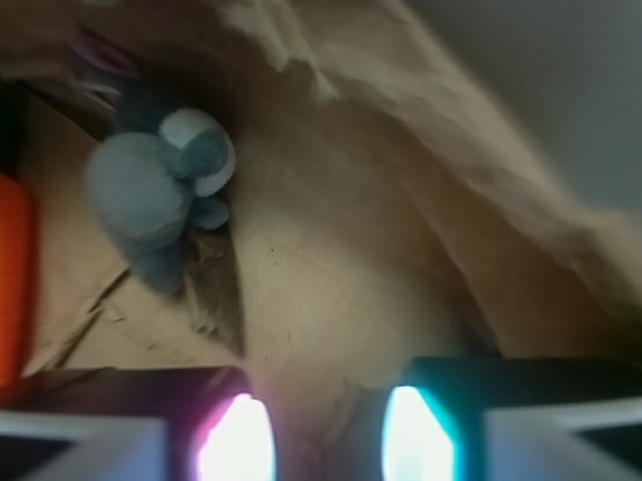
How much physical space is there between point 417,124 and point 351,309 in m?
0.10

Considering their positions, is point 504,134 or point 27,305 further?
point 27,305

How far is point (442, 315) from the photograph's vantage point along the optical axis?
0.541ft

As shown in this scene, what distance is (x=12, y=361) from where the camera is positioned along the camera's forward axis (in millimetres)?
124

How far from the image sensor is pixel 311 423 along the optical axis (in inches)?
5.92

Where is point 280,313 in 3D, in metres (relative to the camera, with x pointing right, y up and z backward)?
(-0.017, -0.030, -0.156)

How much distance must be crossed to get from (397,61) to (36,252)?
155 millimetres

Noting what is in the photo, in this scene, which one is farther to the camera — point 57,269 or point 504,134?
point 57,269

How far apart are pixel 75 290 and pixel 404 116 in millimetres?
143

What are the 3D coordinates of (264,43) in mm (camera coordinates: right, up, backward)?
(-12, 42, -82)

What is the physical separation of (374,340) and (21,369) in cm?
13.8

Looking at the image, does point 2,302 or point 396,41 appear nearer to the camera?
point 396,41

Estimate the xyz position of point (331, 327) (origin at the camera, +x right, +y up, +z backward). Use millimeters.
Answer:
(4, -36, -159)

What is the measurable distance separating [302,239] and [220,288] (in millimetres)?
40

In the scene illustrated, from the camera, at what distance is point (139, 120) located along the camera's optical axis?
0.12 meters

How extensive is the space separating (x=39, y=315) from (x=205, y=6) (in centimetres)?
13.5

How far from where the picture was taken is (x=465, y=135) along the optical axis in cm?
7.2

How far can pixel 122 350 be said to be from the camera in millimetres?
147

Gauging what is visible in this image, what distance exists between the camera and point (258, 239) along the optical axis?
15.9cm

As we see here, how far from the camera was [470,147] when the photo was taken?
72mm

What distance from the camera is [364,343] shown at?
0.16m
